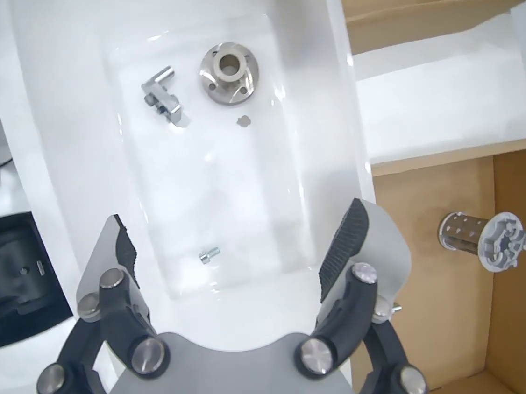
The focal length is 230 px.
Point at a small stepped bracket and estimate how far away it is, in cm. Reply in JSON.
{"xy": [162, 95], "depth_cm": 21.6}
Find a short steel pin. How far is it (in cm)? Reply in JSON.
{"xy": [209, 254], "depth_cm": 25.0}
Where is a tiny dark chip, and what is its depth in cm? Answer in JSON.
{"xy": [244, 121], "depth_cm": 23.3}
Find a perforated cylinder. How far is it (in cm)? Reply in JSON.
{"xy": [483, 240], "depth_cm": 18.8}
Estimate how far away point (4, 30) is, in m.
0.212
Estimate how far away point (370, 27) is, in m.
0.169
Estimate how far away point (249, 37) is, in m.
0.221
